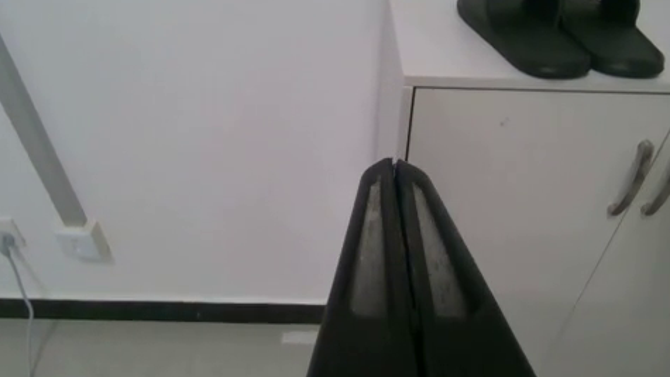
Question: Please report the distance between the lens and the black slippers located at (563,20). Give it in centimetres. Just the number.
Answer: 40.3

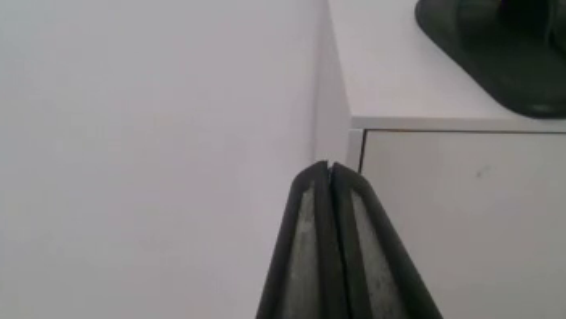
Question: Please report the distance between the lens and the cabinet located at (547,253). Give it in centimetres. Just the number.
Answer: 36.3

